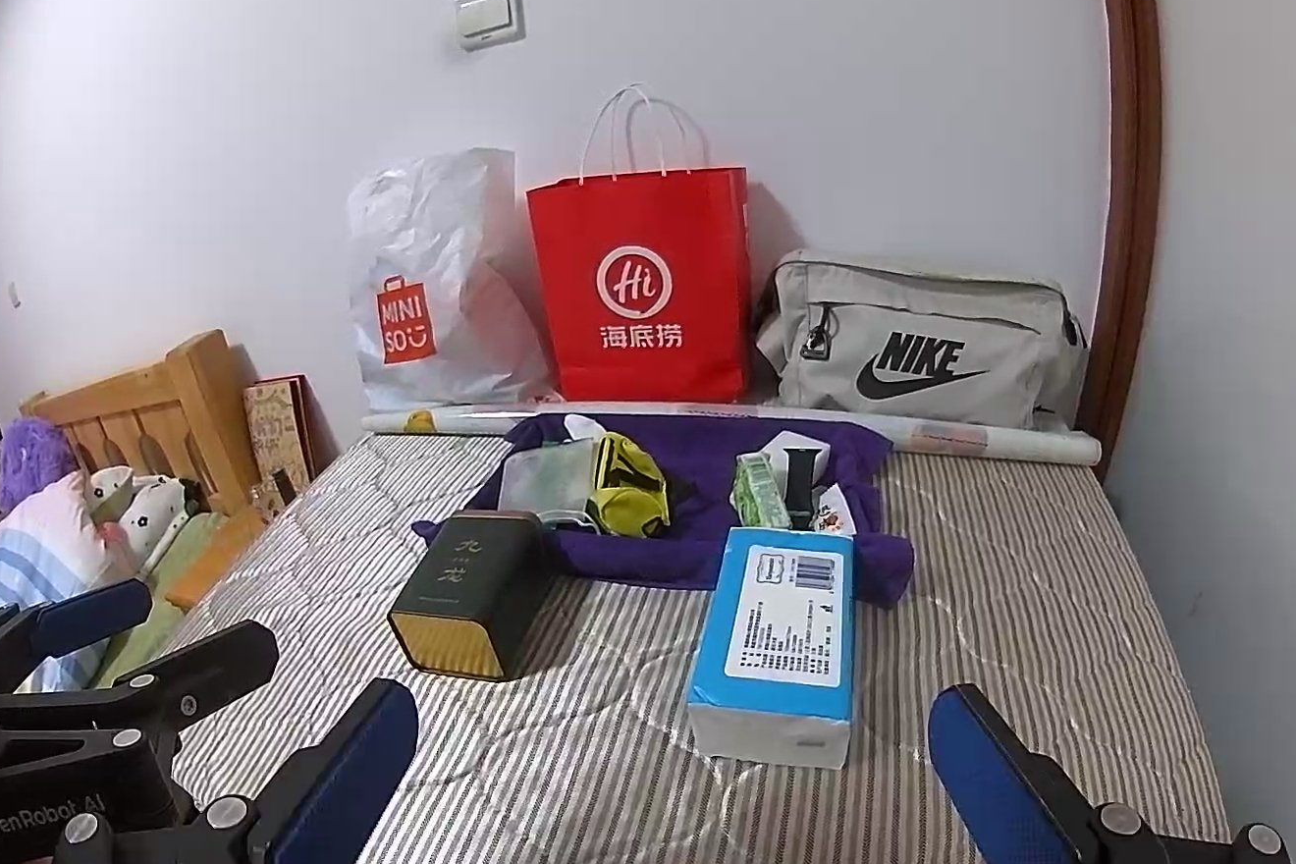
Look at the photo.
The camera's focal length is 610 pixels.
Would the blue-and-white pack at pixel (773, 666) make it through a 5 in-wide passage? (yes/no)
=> Yes
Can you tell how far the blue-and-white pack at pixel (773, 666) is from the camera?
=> That's 12.9 in.
